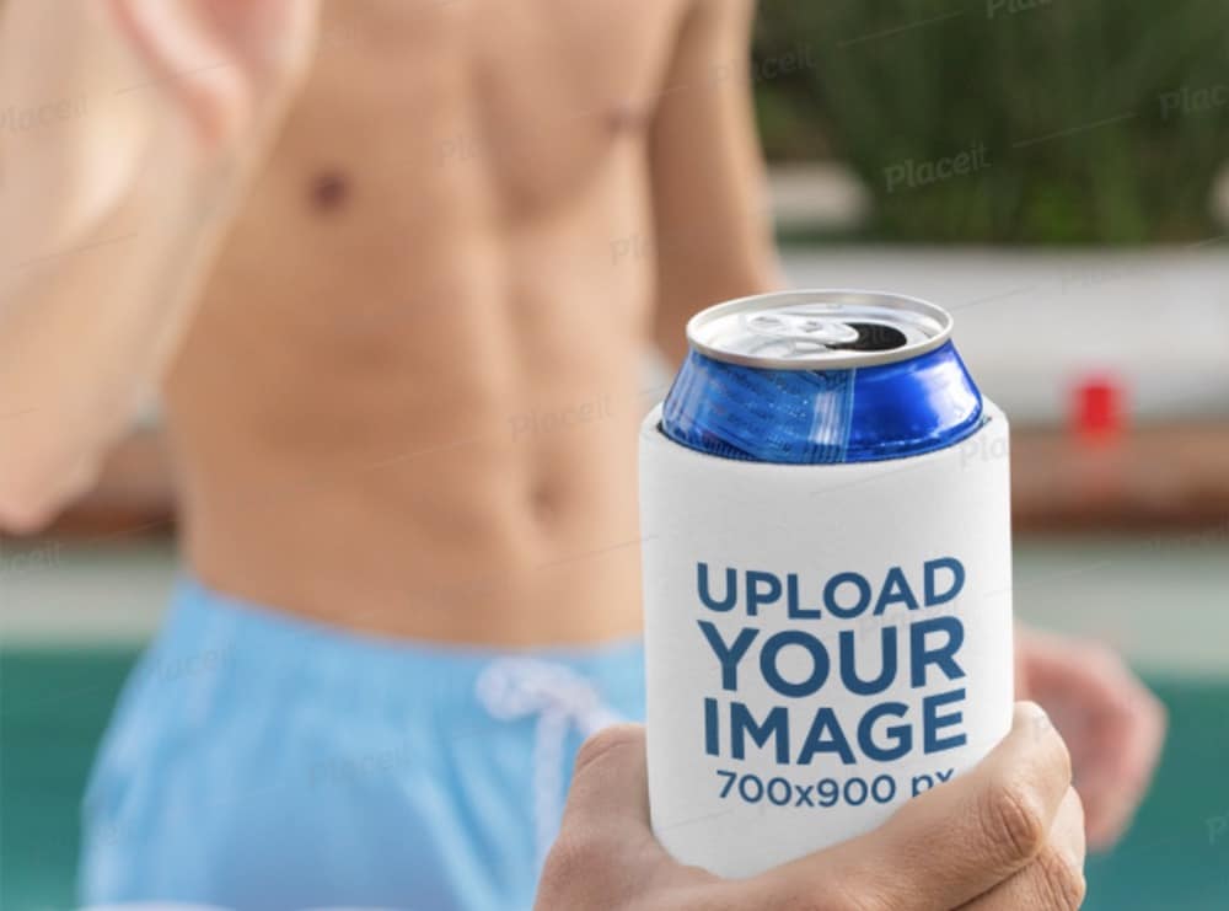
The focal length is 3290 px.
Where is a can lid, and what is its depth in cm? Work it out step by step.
Location: (820, 328)
Edge pixels: (687, 333), (950, 326)
Size in the image = √((950 − 687)² + (333 − 326)²) = 263 px
Real size ≈ 5.4 cm
Distance = focal length × real size ÷ size in the image = 3290 × 5.4 ÷ 263 = 67.6 cm
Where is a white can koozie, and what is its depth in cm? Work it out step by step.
Location: (817, 638)
Edge pixels: (688, 863), (980, 398)
Size in the image = √((980 − 688)² + (863 − 398)²) = 549 px
Real size ≈ 10.9 cm
Distance = focal length × real size ÷ size in the image = 3290 × 10.9 ÷ 549 = 65.3 cm
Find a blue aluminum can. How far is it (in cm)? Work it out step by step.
Location: (821, 379)
Edge pixels: (674, 384), (971, 379)
Size in the image = √((971 − 674)² + (384 − 379)²) = 297 px
Real size ≈ 5.9 cm
Distance = focal length × real size ÷ size in the image = 3290 × 5.9 ÷ 297 = 65.4 cm
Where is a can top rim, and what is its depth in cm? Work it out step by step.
Location: (822, 359)
Edge pixels: (687, 332), (953, 322)
Size in the image = √((953 − 687)² + (332 − 322)²) = 266 px
Real size ≈ 5.5 cm
Distance = focal length × real size ÷ size in the image = 3290 × 5.5 ÷ 266 = 68.0 cm
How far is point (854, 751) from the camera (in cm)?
65.2
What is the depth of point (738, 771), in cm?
66.0
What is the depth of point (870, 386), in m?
0.65
